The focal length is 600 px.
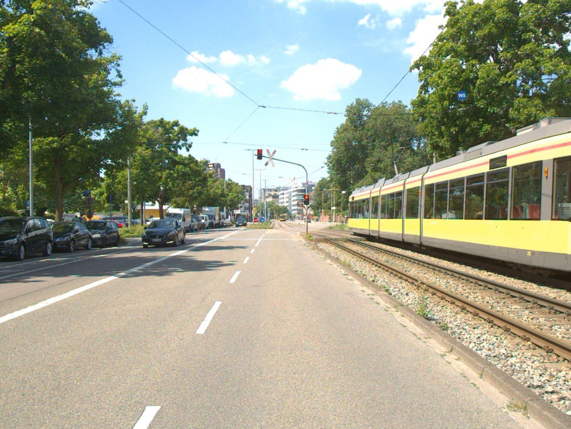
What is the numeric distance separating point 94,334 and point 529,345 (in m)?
5.51

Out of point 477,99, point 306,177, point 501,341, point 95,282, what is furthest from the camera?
point 306,177

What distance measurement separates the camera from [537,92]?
113ft

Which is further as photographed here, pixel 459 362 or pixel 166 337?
pixel 166 337

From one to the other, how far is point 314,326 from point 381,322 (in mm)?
1036

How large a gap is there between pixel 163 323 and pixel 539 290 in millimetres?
8303

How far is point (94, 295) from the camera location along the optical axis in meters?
11.6

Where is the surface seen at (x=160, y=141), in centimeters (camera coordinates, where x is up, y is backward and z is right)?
(668, -5780, -1213)

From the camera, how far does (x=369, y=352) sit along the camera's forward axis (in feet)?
21.7

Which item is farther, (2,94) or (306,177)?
(306,177)

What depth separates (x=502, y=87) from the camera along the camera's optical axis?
110ft

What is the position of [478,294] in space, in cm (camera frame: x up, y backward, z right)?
(-157, -1235, 401)

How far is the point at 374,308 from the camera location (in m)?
9.93

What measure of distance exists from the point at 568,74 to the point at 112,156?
27.2 m

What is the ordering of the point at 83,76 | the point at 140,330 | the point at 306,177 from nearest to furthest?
the point at 140,330 → the point at 83,76 → the point at 306,177

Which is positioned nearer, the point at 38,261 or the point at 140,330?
the point at 140,330

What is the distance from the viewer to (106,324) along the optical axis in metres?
8.52

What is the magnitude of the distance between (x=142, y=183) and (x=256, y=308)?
46903 mm

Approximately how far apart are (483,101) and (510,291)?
2828cm

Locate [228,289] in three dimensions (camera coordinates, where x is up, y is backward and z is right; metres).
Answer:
(-1.49, -12.47, -1.19)

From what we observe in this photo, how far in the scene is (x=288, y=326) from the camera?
8.23m

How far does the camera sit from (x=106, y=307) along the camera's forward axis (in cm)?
1011

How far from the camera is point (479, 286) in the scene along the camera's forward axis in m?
13.3
